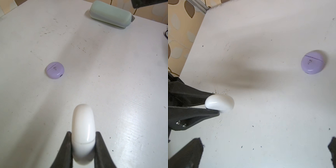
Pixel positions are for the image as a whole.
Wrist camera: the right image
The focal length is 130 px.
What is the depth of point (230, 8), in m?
0.622
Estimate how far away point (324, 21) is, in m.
0.327
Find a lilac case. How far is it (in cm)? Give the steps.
Position in the image: (314, 62)
Opposite edges: (313, 50), (313, 74)
Apparent size = 74 − 50 = 24 px
Actual size ≈ 5.0 cm
Distance = focal length × actual size ÷ apparent size = 130 × 5.0 ÷ 24 = 27.1 cm
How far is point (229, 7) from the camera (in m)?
0.635
